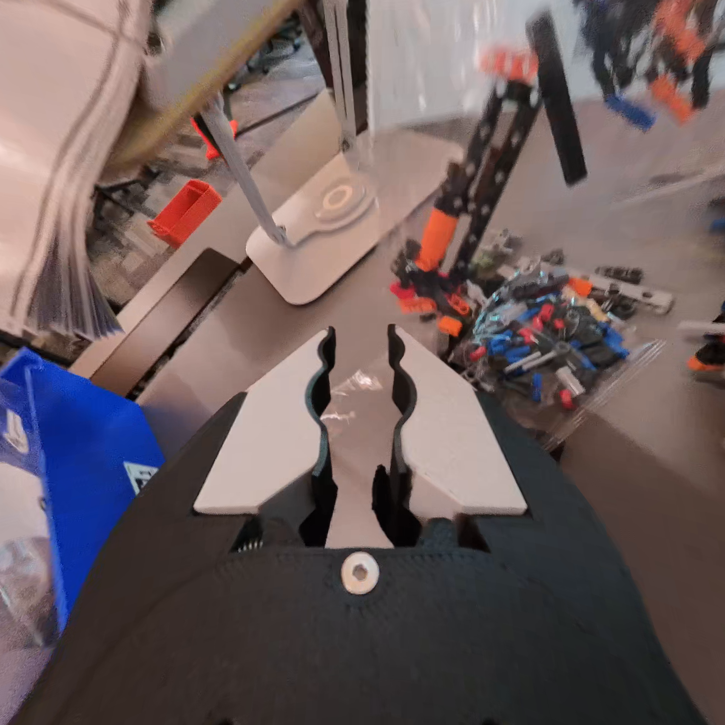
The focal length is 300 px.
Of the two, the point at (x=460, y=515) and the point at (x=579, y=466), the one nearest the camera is the point at (x=460, y=515).
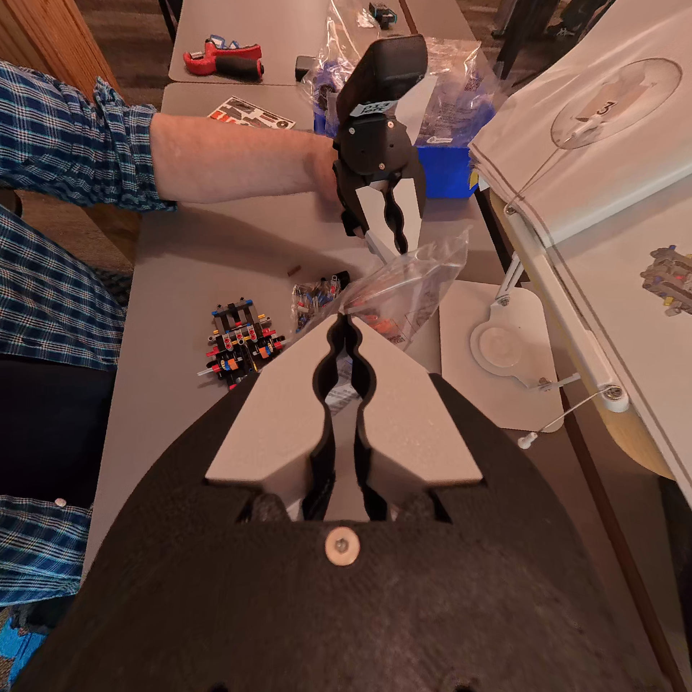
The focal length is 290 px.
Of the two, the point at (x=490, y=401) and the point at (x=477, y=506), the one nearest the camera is the point at (x=477, y=506).
